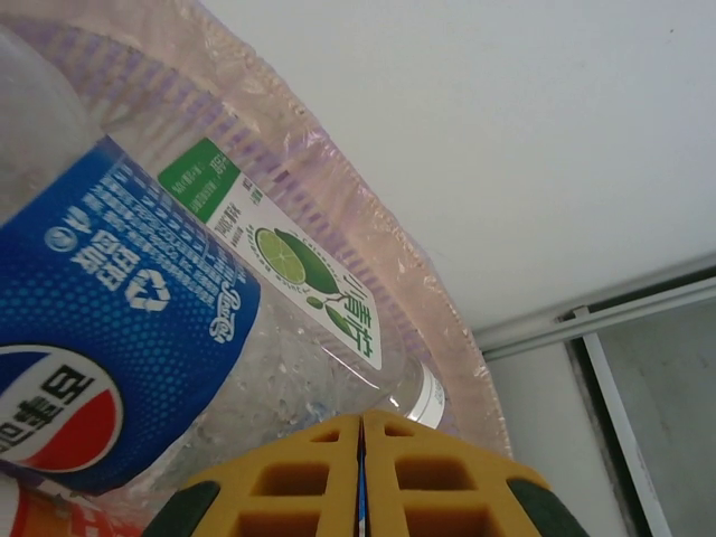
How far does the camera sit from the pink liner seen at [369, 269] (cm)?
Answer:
19.8 centimetres or so.
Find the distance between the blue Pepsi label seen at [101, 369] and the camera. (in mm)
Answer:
70 millimetres or so.
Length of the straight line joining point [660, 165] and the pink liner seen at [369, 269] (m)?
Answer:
I'd say 0.480 metres.
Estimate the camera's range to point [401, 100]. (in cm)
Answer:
Roughly 37.9 centimetres.
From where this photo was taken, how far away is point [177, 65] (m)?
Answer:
About 0.145 metres.
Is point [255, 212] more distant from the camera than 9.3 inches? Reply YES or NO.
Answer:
NO
